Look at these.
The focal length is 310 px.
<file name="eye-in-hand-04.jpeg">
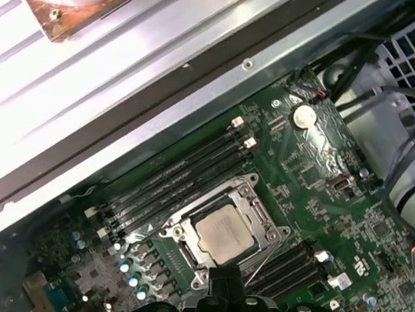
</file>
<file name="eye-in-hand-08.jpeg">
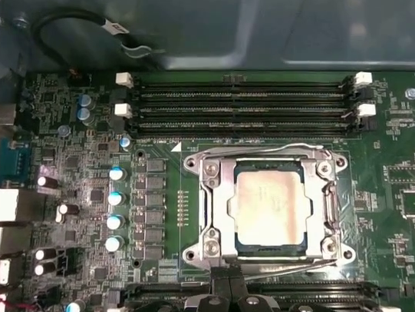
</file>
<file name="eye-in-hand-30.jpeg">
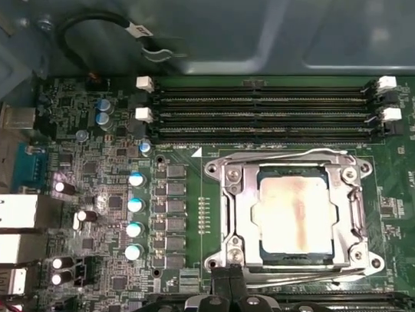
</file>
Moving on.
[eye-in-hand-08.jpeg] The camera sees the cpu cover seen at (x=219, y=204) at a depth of 7.1 inches.
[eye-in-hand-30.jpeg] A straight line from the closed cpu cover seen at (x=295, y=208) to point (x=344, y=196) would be 1.2 inches long.
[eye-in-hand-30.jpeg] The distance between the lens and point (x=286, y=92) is 7.7 inches.
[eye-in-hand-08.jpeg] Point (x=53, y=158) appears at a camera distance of 7.5 inches.
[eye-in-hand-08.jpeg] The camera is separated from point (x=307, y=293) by 6.8 inches.
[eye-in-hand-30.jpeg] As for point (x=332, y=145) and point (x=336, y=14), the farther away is point (x=332, y=145).
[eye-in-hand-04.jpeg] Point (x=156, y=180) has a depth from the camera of 10.7 inches.
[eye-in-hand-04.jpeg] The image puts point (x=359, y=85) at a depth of 11.4 inches.
